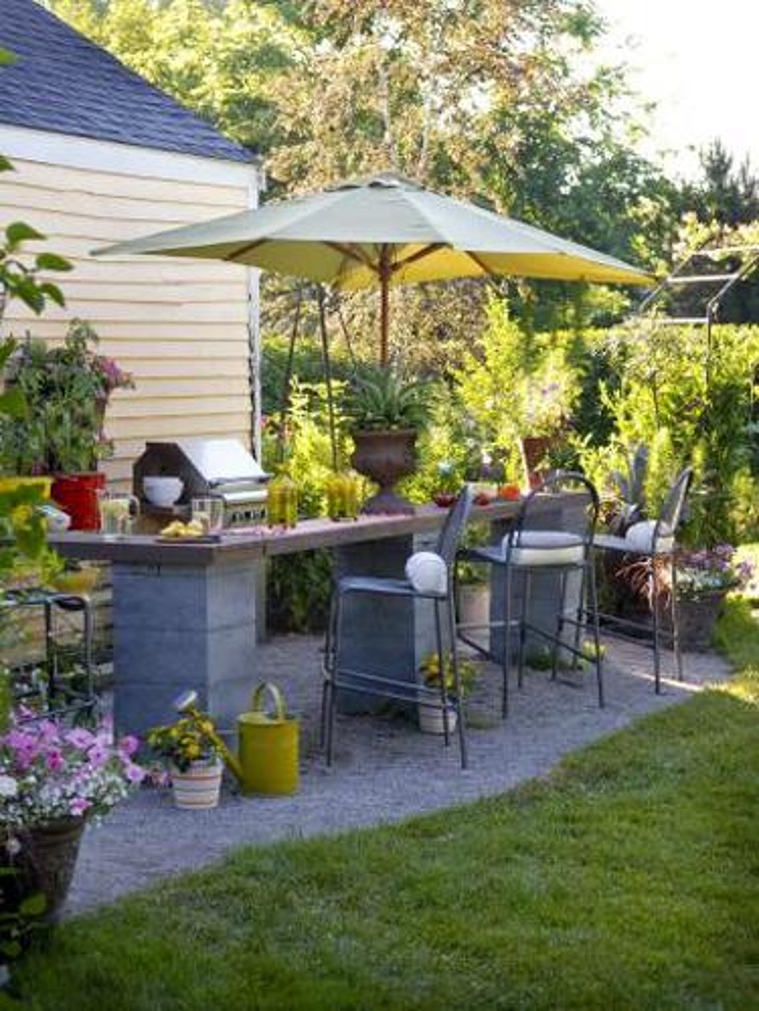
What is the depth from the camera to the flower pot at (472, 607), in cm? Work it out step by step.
Edge pixels: (473, 583), (473, 626)
Physical size parallel to the image plane ≈ 23.4 cm
Size in pixels = 626 - 583 = 43 px
Focal length ≈ 1670 px
Depth = focal length · physical size / size in pixels = 1670 · 23.4 / 43 = 908.8 cm
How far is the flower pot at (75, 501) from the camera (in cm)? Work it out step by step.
Edge pixels: (81, 472), (81, 531)
Physical size parallel to the image plane ≈ 25.1 cm
Size in pixels = 531 - 472 = 59 px
Depth = focal length · physical size / size in pixels = 1670 · 25.1 / 59 = 710.5 cm
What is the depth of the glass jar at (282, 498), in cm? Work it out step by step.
Edge pixels: (283, 475), (283, 527)
Physical size parallel to the image plane ≈ 19.4 cm
Size in pixels = 527 - 475 = 52 px
Depth = focal length · physical size / size in pixels = 1670 · 19.4 / 52 = 623.0 cm
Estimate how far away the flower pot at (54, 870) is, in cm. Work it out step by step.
Edge pixels: (75, 818), (50, 923)
Physical size parallel to the image plane ≈ 25.6 cm
Size in pixels = √((75 - 50)² + (923 - 818)²) = 108 px
Depth = focal length · physical size / size in pixels = 1670 · 25.6 / 108 = 395.9 cm
